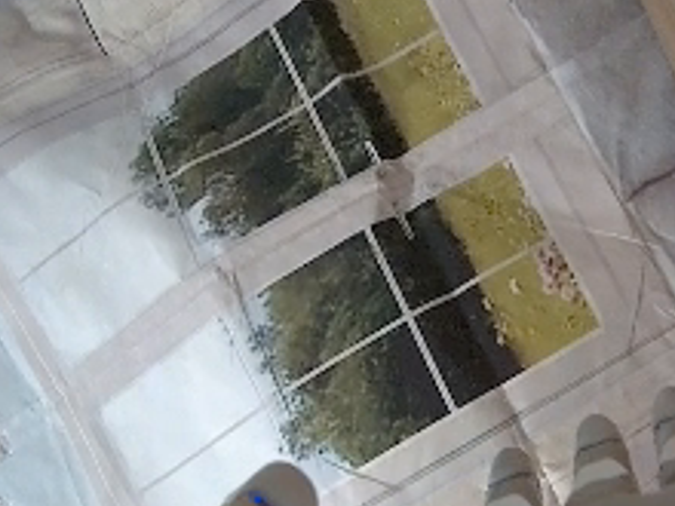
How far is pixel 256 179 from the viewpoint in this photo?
22.39 inches

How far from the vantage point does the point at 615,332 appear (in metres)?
0.47

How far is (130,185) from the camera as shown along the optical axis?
59.9 cm

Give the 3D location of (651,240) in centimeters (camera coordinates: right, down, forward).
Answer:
(23.6, -1.0, 47.7)

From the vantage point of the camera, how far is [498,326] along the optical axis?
484 mm

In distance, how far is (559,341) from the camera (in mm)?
472

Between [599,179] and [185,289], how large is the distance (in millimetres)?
327

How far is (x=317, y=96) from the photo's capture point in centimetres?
57.8

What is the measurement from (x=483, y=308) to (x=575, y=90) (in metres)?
0.17

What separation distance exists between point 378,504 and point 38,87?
0.43 metres

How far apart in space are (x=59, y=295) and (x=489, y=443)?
1.205 ft

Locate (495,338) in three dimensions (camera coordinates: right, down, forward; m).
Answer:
(0.117, 0.057, 0.482)

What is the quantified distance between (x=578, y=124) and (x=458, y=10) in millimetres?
132

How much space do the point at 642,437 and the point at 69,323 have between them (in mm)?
462

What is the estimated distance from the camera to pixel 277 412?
1.704 feet

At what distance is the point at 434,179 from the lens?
0.53m

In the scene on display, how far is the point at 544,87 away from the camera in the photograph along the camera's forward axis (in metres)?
0.53

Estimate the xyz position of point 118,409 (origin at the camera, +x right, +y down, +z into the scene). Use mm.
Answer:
(-169, 120, 600)
